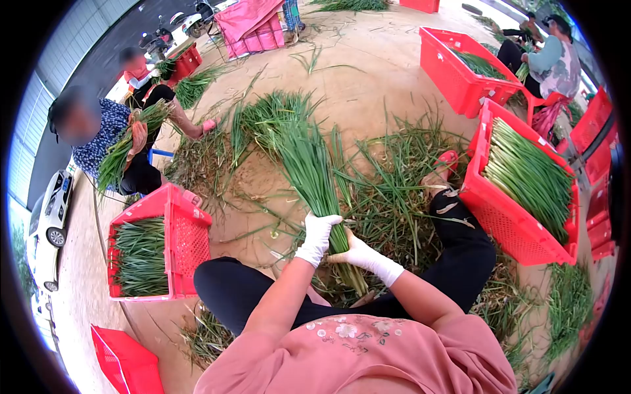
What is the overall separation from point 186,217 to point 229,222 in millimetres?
203

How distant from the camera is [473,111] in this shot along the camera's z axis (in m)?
0.765

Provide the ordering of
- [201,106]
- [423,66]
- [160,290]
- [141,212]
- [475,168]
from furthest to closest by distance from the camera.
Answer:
[201,106]
[423,66]
[141,212]
[160,290]
[475,168]

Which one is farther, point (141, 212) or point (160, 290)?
point (141, 212)

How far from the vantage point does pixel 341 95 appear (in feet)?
3.352

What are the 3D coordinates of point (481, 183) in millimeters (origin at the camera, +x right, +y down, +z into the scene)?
(453, -33, 416)

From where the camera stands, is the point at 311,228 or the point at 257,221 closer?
the point at 311,228

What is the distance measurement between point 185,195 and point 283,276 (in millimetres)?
799

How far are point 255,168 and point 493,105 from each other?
109.2 cm

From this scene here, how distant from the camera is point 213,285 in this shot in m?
0.415

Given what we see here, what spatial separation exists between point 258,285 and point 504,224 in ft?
2.596

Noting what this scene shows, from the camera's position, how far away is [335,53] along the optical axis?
1.203 metres

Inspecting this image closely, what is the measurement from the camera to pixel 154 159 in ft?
4.085

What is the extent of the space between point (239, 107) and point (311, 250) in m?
1.101

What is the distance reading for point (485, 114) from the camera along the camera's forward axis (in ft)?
1.559

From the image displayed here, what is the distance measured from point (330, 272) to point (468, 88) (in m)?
1.012

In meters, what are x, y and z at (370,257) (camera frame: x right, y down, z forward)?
(0.121, 0.137, 0.423)

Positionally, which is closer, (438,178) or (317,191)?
(317,191)

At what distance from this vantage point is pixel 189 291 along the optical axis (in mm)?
517

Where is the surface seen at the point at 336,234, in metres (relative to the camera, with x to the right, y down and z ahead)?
(0.047, 0.092, 0.471)

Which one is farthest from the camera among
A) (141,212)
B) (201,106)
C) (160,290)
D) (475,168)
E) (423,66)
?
(201,106)

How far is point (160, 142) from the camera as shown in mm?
1207

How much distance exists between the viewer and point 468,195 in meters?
0.527
